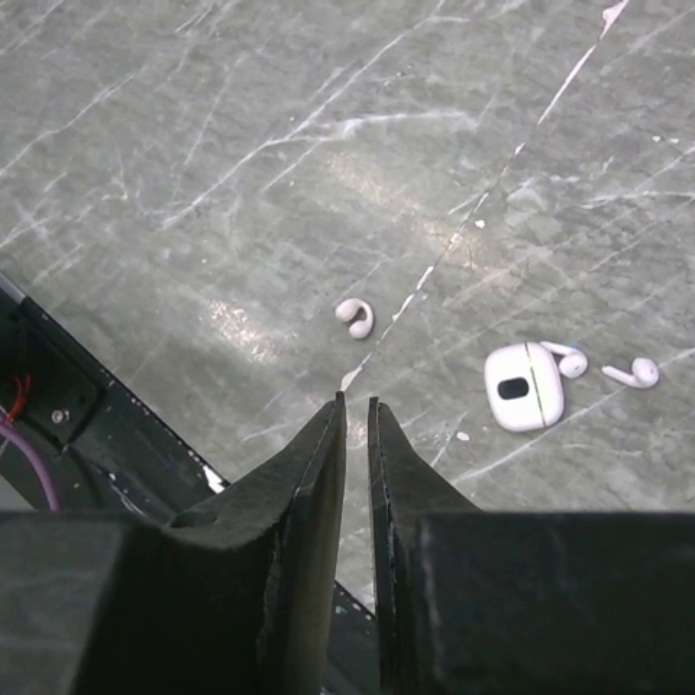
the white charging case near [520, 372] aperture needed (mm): 44
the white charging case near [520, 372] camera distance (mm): 348
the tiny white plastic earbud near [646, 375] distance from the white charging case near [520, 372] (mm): 75
